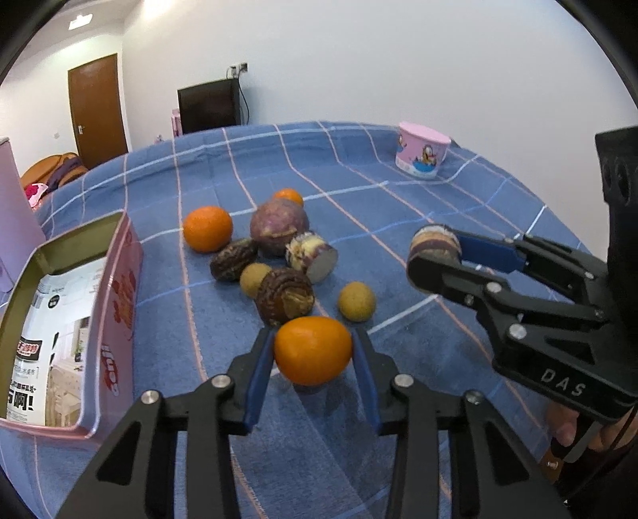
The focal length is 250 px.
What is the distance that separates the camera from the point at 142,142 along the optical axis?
2.503 metres

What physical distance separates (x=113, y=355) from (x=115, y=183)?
1.034 ft

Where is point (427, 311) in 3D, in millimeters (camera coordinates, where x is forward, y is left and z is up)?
(170, -88, -29)

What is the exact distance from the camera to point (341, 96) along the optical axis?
986 millimetres

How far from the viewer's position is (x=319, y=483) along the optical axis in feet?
0.283

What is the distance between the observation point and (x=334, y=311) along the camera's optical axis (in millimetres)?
167

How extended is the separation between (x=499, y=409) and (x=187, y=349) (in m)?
0.213

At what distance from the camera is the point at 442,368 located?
0.135 meters

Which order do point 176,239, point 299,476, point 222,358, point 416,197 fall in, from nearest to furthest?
point 299,476
point 222,358
point 176,239
point 416,197

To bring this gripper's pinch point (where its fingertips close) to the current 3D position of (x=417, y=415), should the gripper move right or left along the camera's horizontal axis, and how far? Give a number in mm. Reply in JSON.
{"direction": "right", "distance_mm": 32}

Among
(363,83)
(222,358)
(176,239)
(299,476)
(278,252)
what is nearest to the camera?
(299,476)

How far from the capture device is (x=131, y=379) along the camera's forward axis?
0.376 feet

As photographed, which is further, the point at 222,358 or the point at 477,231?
the point at 477,231

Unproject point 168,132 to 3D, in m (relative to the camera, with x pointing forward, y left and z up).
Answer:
(2.026, 1.588, 1.552)

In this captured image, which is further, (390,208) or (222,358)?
(390,208)

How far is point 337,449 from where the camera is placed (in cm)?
10.0

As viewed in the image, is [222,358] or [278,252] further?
[278,252]

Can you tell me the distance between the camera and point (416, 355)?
0.469 ft

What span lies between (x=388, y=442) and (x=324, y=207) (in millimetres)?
238

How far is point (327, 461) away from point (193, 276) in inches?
6.46

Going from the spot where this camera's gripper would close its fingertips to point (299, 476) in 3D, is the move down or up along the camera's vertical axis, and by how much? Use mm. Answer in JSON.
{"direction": "down", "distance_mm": 64}

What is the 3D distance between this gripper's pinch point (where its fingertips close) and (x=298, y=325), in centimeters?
2.3

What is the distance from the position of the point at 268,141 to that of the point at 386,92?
88.7cm

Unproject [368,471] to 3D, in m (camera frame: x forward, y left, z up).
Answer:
(0.090, -0.029, -0.100)

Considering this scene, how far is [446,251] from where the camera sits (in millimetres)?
115

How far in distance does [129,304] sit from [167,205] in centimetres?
17.1

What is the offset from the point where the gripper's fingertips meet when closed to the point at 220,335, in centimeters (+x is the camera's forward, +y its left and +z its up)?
(1.6, 5.9, -0.6)
